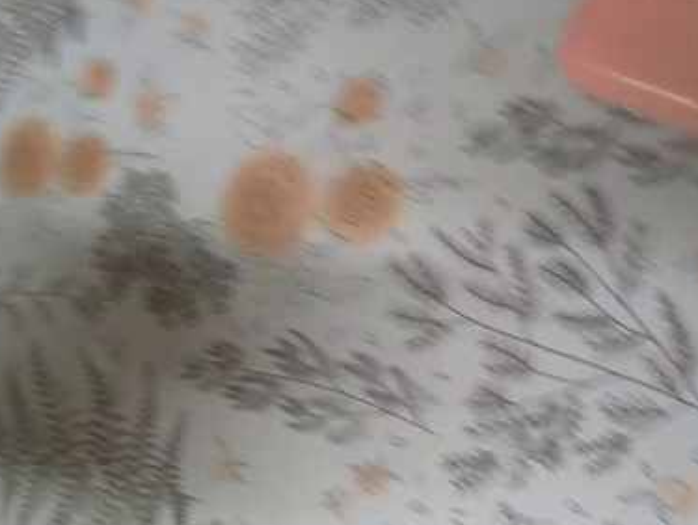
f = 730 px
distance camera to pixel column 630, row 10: 21.1 cm
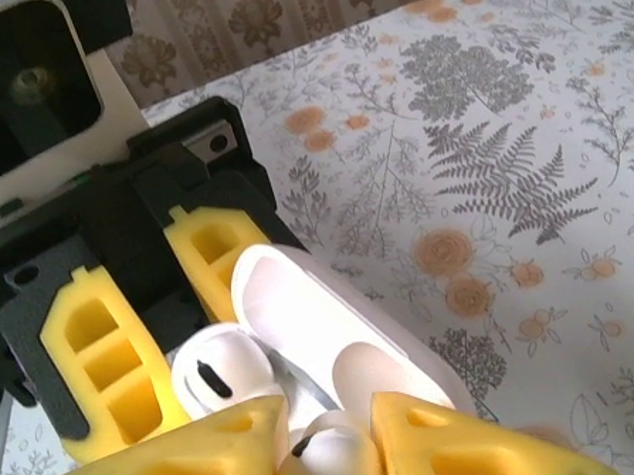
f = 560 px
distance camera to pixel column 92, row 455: 11.1 cm
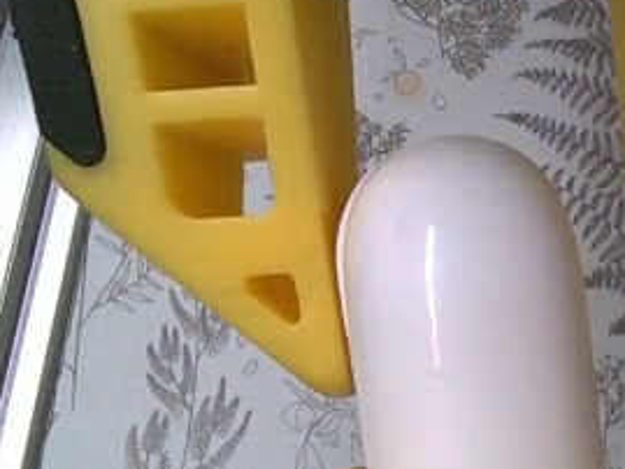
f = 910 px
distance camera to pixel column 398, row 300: 7.6 cm
